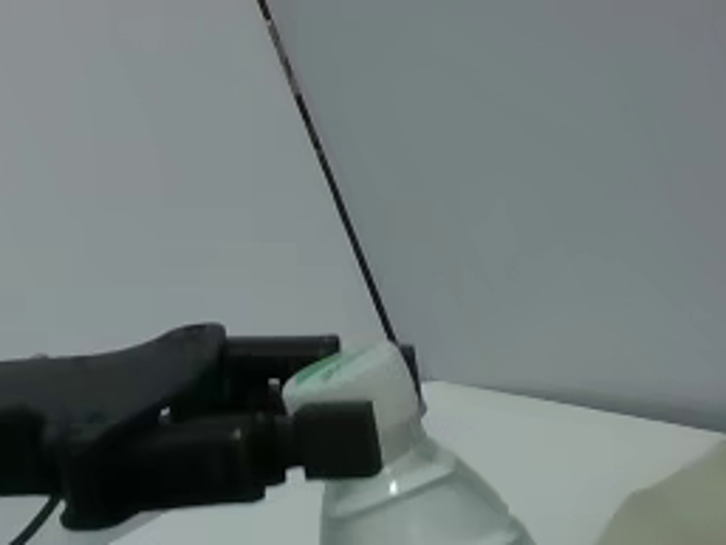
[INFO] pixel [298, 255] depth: 100.0 centimetres
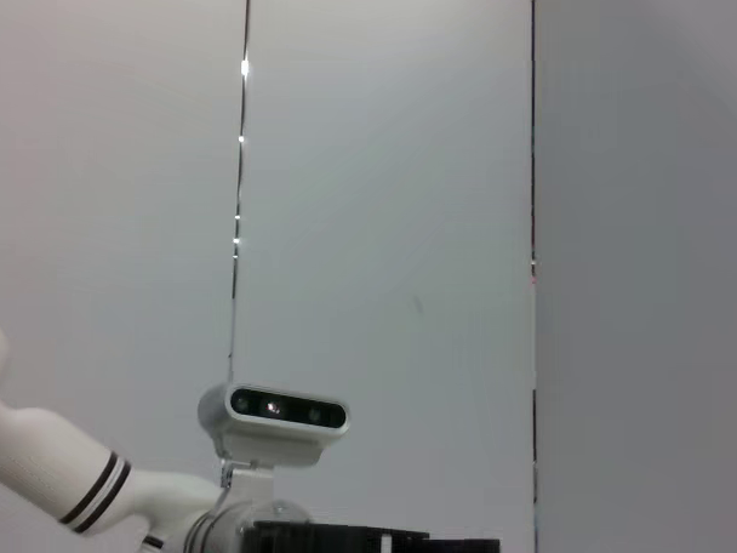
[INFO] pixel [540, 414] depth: 97.6 centimetres
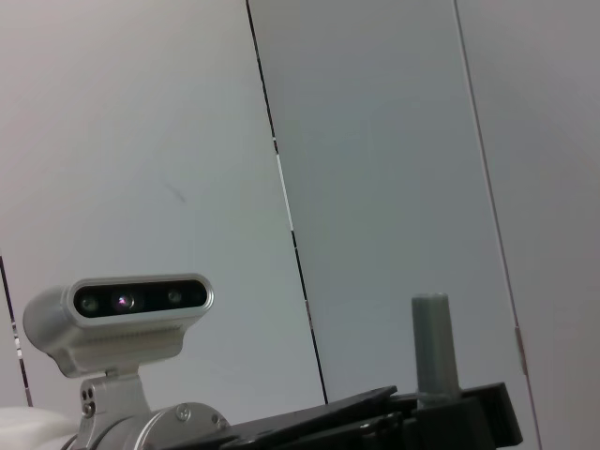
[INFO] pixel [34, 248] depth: 73.2 centimetres
